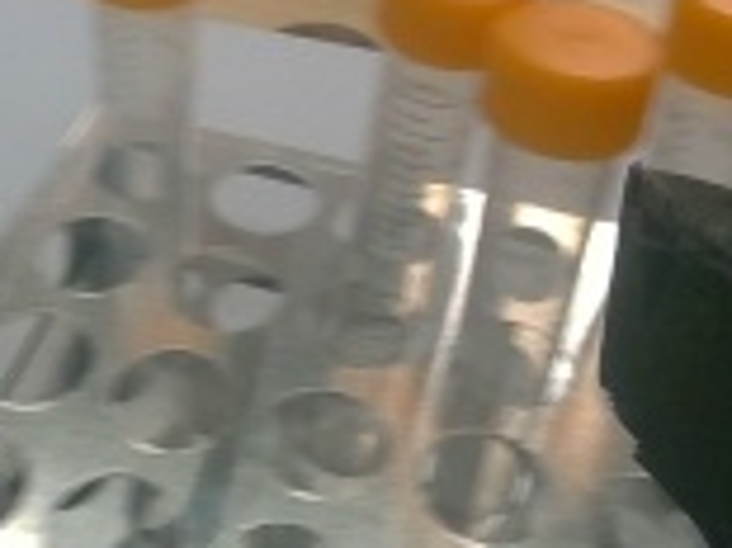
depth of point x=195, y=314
16.2 cm

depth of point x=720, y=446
9.0 cm

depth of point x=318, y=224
17.9 cm

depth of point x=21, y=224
17.2 cm

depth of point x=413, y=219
17.2 cm

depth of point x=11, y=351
15.3 cm

